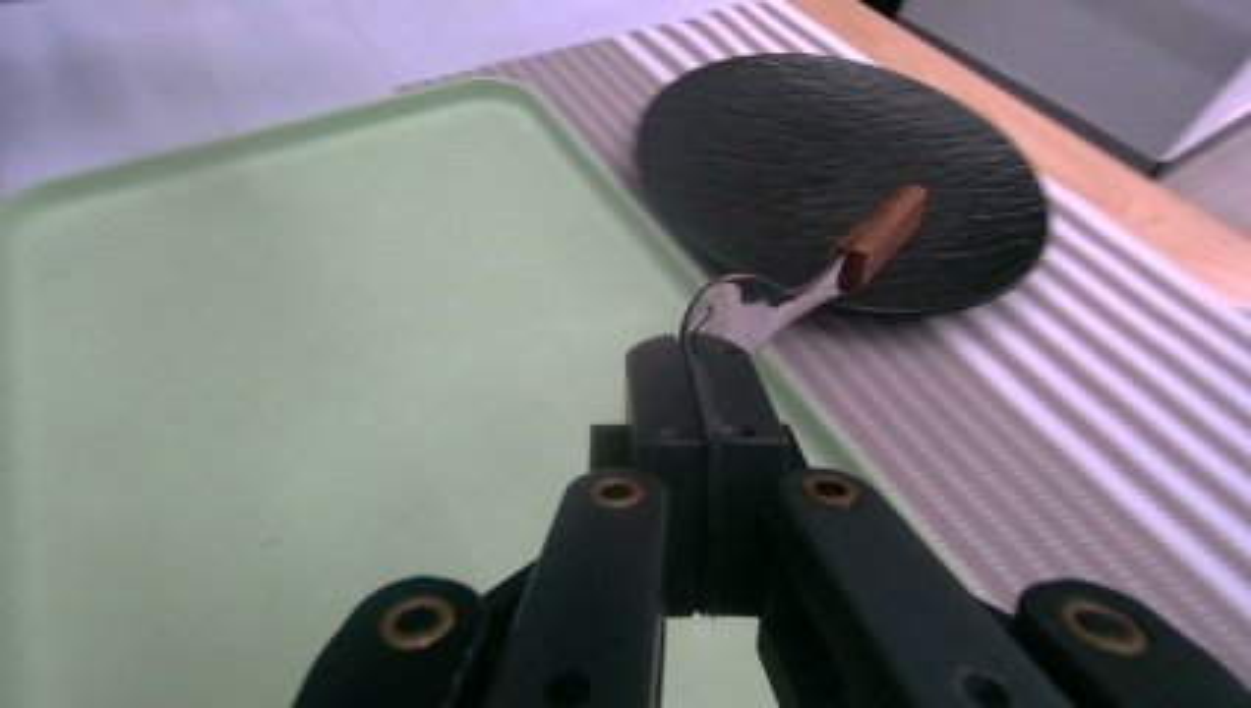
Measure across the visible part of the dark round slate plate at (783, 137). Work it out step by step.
Real size ≈ 20.3 cm
Edges: (643, 128), (1044, 238)
Size in pixels = √((1044 − 643)² + (238 − 128)²) = 416 px
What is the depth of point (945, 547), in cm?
22.6
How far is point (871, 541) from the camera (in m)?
0.064
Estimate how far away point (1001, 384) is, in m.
0.271
